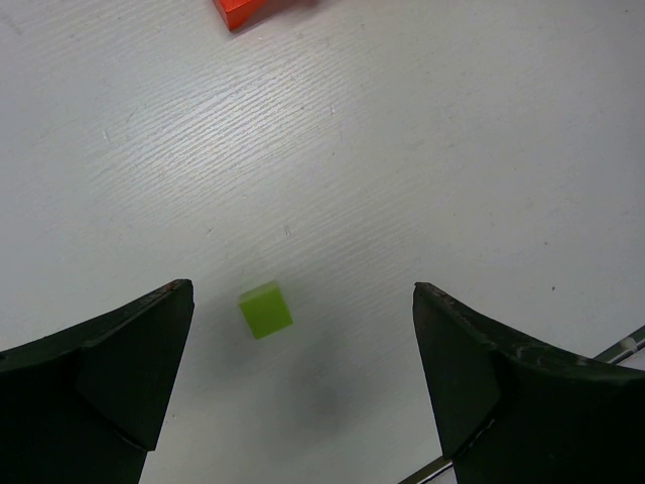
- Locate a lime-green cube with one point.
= [266, 308]
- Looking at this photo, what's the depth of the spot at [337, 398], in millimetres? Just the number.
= 273
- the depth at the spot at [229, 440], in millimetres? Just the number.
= 265
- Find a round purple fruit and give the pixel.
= Not in the image.
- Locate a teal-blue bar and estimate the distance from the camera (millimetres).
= Can't see any teal-blue bar.
